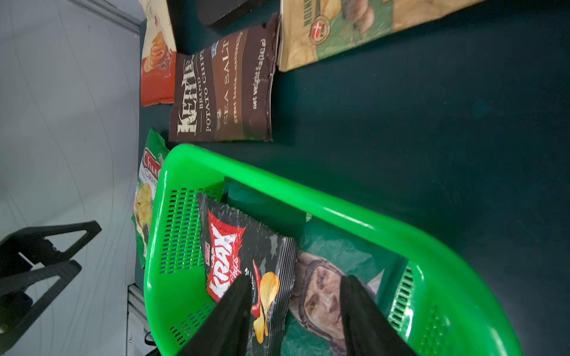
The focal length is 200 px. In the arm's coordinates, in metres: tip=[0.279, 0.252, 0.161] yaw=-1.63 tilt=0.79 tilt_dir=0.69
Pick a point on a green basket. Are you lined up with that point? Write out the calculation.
Green basket: pixel (436, 323)
Spot straight below the gripper: (371, 234)
Offset right in the image ≈ 0.055 m
Offset up in the image ≈ -0.050 m
Image right, in the arm's axes = (cos(yaw), sin(yaw)) = (cos(-1.63), sin(-1.63)) = (-0.059, -0.998)
Image up, in the arm's axes = (-sin(yaw), cos(yaw)) = (0.998, -0.059)
Move = offset right × image right + offset up × image up = 0.055 × (-0.059, -0.998) + (-0.050) × (0.998, -0.059) = (-0.053, -0.052) m
Target = tip + move = (0.279, 0.252) + (-0.053, -0.052) = (0.226, 0.200) m
Distance to move = √((-0.053)² + (-0.052)²) = 0.074 m
Lined up (within 0.02 m)? 0.074 ≥ 0.02, so no
